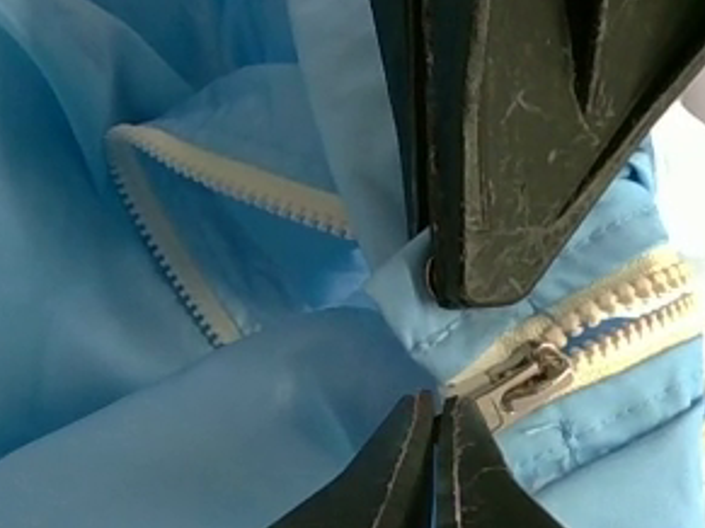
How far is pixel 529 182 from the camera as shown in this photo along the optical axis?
0.143m

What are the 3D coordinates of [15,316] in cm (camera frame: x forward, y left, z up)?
(23.4, 7.8, -1.3)

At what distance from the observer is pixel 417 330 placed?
0.490ft

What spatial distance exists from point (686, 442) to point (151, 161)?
16.7 cm

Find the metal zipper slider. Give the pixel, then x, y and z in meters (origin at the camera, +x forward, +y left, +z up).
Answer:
(524,376), at (0.151, -0.028, -0.018)

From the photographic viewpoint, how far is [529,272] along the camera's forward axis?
0.144m

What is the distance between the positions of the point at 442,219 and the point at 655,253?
0.131ft

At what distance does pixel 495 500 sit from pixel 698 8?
0.093 metres

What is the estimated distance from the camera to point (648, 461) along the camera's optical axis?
6.43 inches

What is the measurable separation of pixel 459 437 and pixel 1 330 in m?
0.142

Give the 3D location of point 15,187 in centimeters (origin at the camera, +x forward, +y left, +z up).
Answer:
(23.7, 7.9, 1.8)

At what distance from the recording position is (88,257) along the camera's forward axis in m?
0.265

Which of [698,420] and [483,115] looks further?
[698,420]

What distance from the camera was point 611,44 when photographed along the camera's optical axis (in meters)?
0.145

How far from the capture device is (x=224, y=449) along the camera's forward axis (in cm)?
18.2

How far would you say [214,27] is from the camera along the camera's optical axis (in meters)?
0.320

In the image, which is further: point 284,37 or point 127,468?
point 284,37

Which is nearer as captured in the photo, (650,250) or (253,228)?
(650,250)
